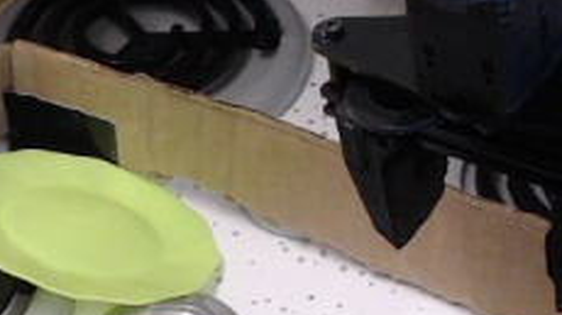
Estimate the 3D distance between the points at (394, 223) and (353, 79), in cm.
4.6
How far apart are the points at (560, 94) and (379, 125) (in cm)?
5.1
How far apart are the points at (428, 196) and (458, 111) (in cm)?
6.9
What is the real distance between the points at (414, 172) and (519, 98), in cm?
6.5
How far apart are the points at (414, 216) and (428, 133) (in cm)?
4.0
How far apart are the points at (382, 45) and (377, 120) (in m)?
0.020
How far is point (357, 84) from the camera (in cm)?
39.6
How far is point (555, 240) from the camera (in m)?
0.376
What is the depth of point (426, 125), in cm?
39.2
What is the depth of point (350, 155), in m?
0.406
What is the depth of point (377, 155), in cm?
39.8
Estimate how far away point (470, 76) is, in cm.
35.7
